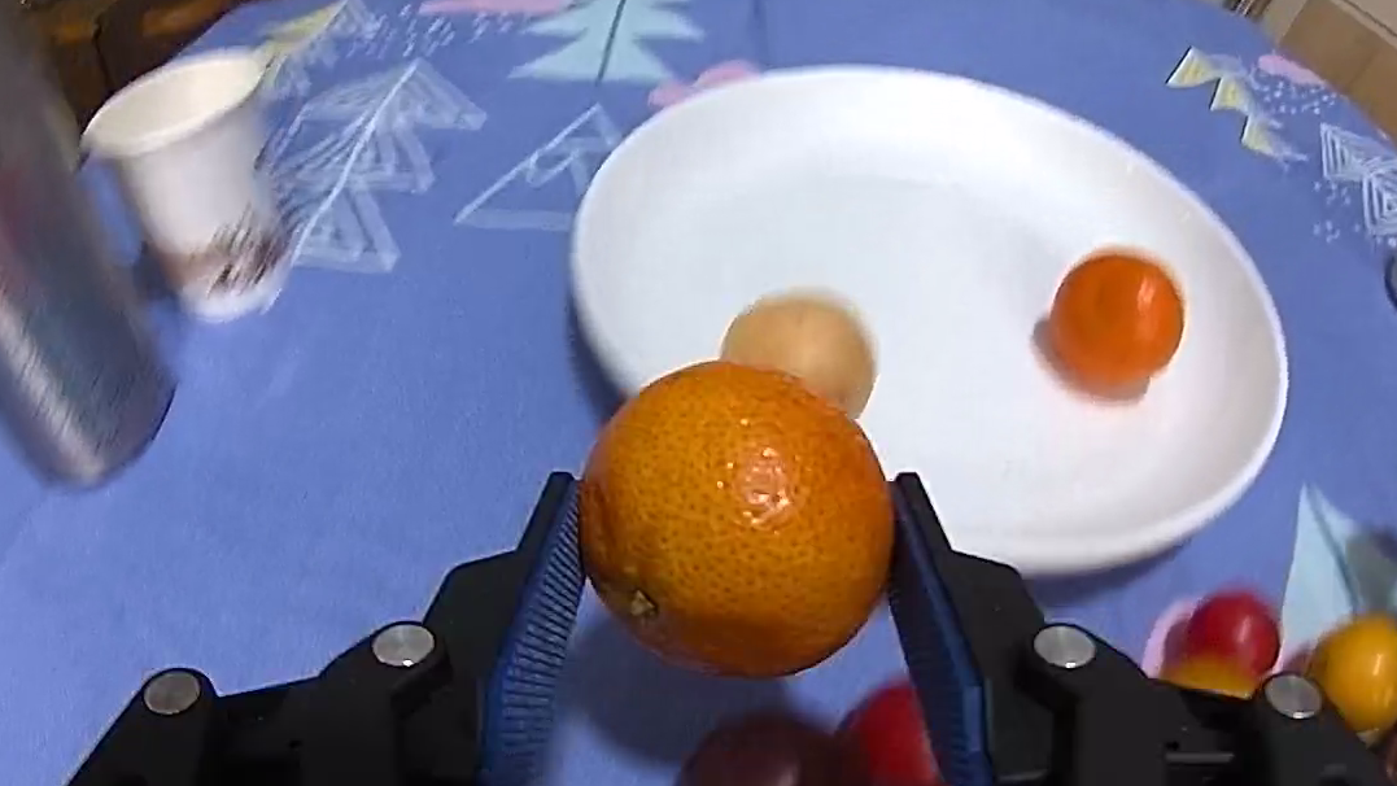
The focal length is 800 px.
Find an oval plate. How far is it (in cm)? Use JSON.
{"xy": [874, 171], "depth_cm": 34.4}
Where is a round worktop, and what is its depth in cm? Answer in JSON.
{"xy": [356, 431], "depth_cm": 23.7}
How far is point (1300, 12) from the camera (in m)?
1.15
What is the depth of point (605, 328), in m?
0.23
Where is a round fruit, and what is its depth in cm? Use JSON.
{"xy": [738, 537], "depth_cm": 9.7}
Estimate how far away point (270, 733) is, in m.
0.06
